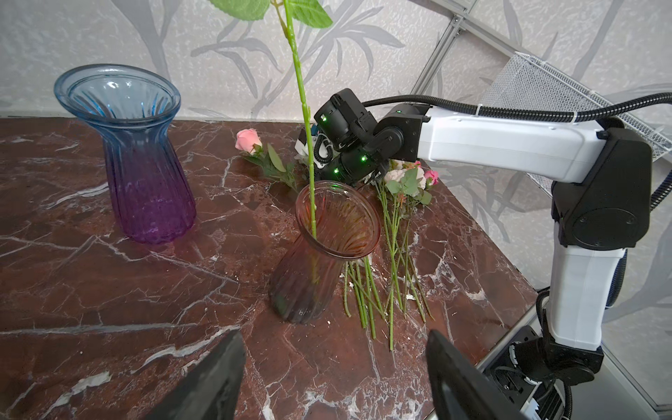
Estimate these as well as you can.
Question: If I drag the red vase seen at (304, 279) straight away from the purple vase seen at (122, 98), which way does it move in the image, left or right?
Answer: right

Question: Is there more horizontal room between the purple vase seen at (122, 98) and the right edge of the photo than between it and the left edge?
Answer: yes

